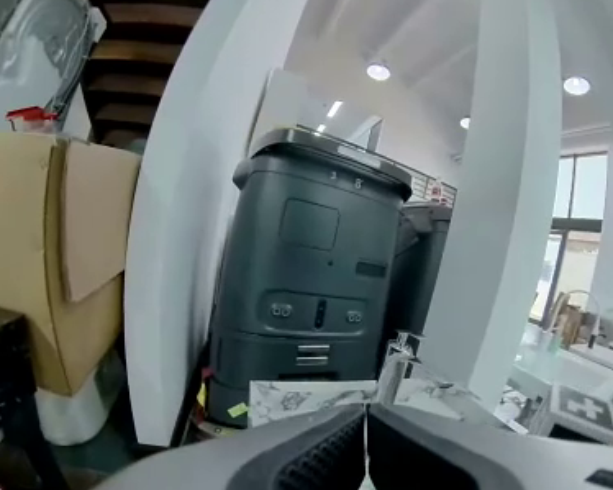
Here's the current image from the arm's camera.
- Can you see whether the grey bin at (305, 263) or the surface at (577, 156) is farther from the camera?
- Farther: the surface at (577, 156)
- the camera and the surface at (433, 315) less than 1.5 m apart? Yes or no?
- yes
- Give me the direct distance from the grey bin at (305, 263) to the surface at (197, 105). [m]
- 0.47 m
- Estimate the camera's range to the surface at (197, 105). [m]
- Estimated at 0.55 m.
- Checking: how far is the surface at (328, 56) from my camera right now, in m?
- Maybe 4.26 m.
